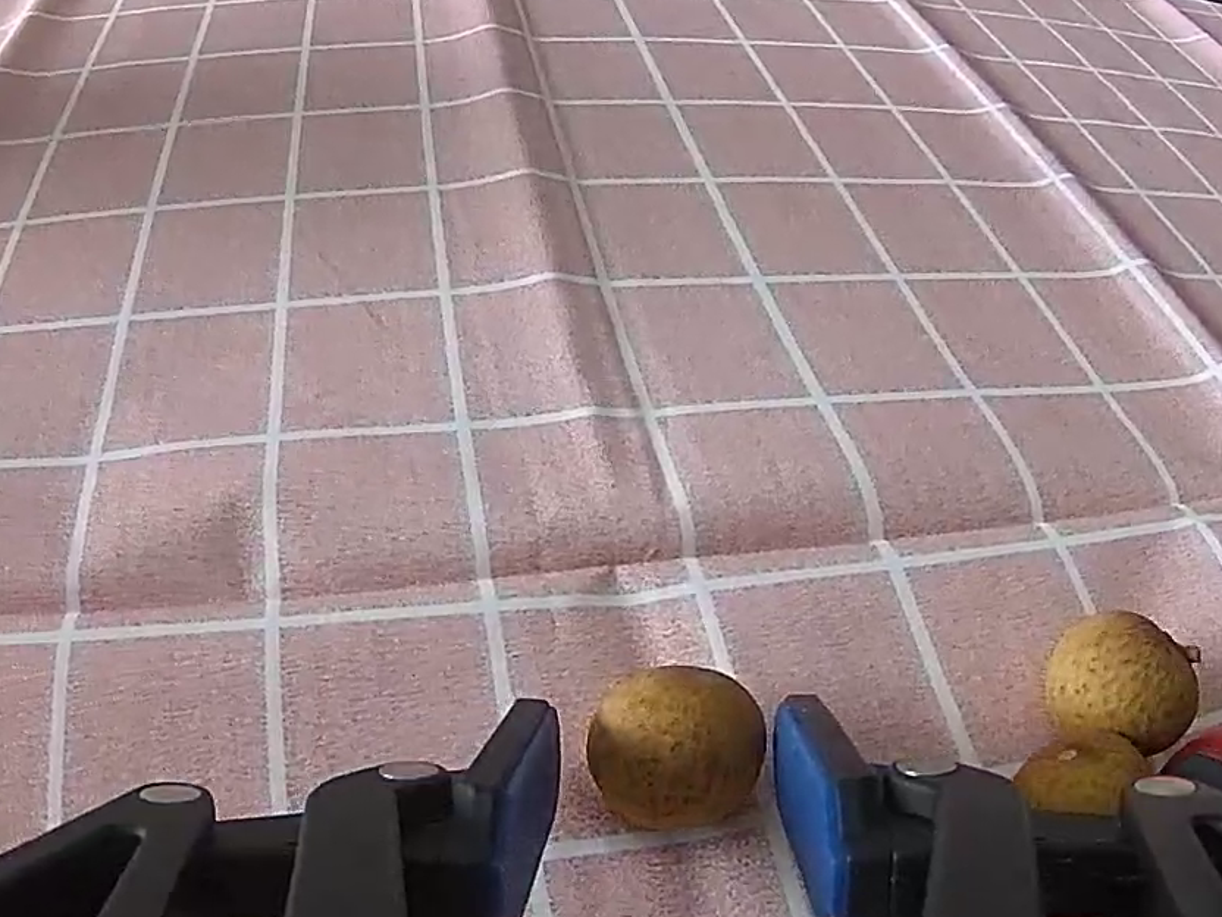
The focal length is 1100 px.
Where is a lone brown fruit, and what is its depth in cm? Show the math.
Pixel: (674, 745)
Edge pixels: (676, 664), (676, 829)
Size in the image = 829 - 664 = 165 px
Physical size ≈ 2.5 cm
Depth = focal length * physical size / size in the image = 1100 * 2.5 / 165 = 16.7 cm
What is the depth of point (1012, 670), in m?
0.197
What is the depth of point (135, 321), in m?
0.233
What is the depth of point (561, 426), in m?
0.223
